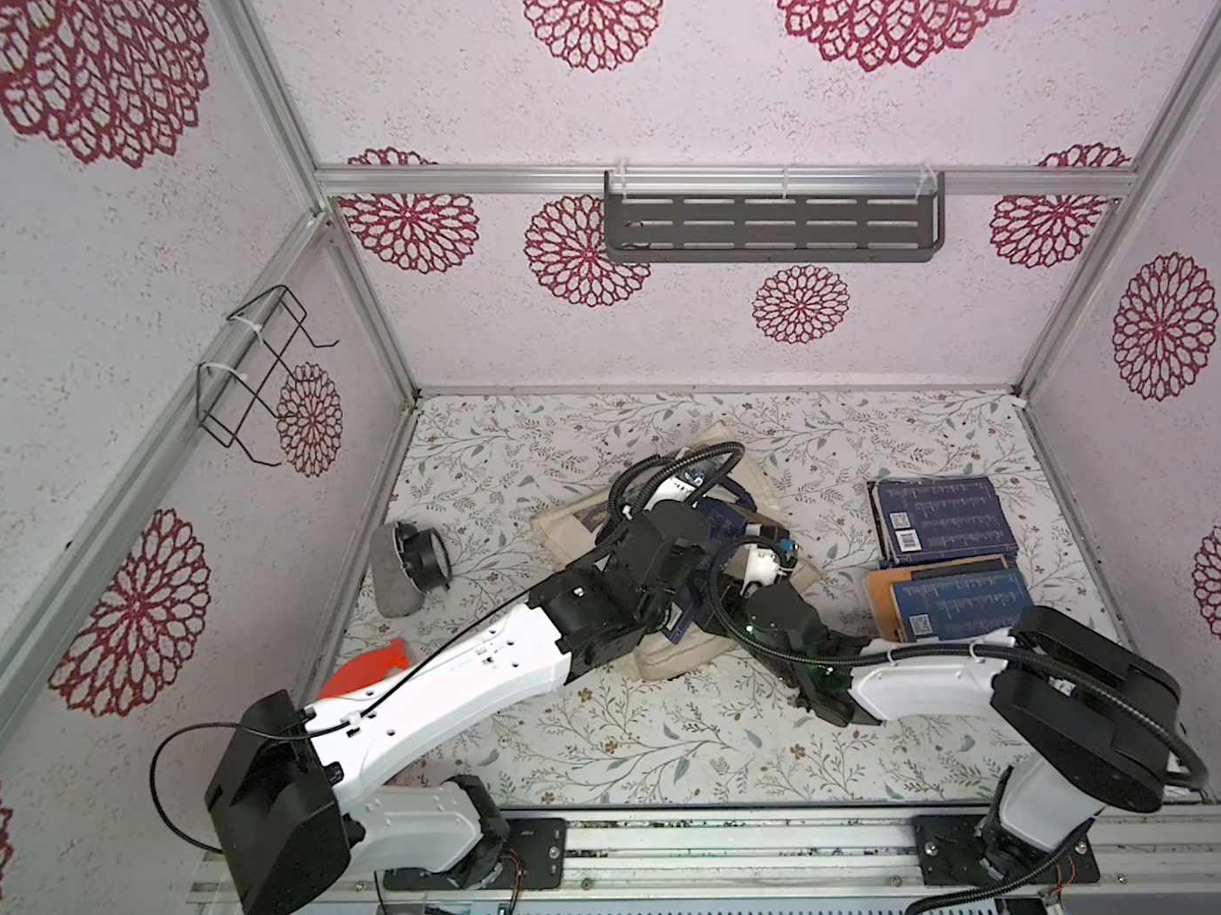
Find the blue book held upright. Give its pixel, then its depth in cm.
(913, 520), 99.2 cm
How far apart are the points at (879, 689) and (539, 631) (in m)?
0.32
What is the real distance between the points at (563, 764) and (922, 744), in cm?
45.6
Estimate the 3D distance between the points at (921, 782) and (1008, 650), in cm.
39.4
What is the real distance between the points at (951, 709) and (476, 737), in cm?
59.1
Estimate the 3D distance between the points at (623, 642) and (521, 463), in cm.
63.7
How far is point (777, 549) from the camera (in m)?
0.76
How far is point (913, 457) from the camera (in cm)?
114.1
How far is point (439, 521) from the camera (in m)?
1.05
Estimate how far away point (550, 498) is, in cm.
108.0
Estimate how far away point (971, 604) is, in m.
0.89
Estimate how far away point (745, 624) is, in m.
0.74
